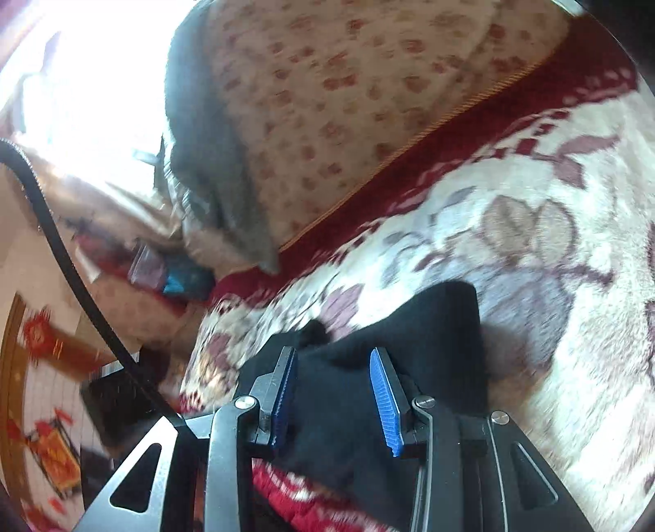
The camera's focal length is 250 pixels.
> closer to camera: pixel (179,235) or pixel (408,216)?
Pixel (408,216)
> What depth would a depth sensor at the camera report for pixel (267,328)? Round it.
About 54 cm
> From the camera's point of view, which is nearer: pixel (241,156) or pixel (437,376)?
Pixel (437,376)
> Pixel (160,342) — depth? Round it.
About 143 cm
> is the camera less than 4.9 cm away from pixel (531,370)
Nope
> dist pixel (408,216) to pixel (179,235)? Round it.
About 103 cm
